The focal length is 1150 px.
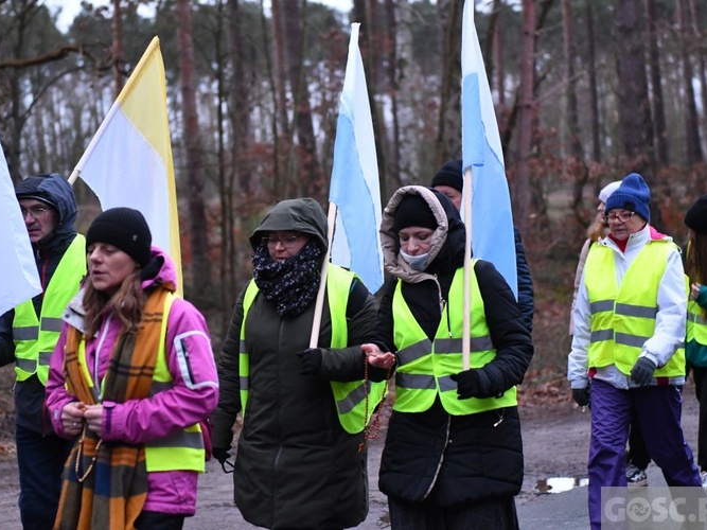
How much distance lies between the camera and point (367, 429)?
18.0 ft

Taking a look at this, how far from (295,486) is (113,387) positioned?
1130 mm

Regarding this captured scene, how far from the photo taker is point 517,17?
43.0 m

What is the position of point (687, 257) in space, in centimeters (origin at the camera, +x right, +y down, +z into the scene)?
(241, -6, 830)

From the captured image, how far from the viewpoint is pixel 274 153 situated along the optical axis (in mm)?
19904

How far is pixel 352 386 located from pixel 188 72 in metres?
16.8

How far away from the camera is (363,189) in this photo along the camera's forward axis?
6861 mm

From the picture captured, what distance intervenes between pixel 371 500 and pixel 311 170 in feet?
45.0

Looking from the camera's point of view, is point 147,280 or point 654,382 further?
point 654,382

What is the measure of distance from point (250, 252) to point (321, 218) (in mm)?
17904

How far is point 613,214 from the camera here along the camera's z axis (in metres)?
6.91

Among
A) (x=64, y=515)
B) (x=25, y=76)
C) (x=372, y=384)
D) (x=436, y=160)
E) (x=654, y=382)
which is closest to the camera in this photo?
(x=64, y=515)

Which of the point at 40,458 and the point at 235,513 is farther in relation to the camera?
the point at 235,513

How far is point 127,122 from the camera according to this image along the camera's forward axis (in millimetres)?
7113

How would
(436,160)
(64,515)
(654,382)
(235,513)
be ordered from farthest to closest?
(436,160) → (235,513) → (654,382) → (64,515)

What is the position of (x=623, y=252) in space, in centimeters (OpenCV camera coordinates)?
(163, -7, 692)

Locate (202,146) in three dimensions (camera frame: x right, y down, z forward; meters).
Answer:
(-2.96, -2.33, 22.52)

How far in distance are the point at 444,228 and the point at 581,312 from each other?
87.5 inches

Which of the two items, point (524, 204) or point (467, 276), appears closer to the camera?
point (467, 276)

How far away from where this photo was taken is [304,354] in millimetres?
5079

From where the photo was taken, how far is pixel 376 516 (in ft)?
27.2

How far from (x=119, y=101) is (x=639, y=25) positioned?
58.2 feet

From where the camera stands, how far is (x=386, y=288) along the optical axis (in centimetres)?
546
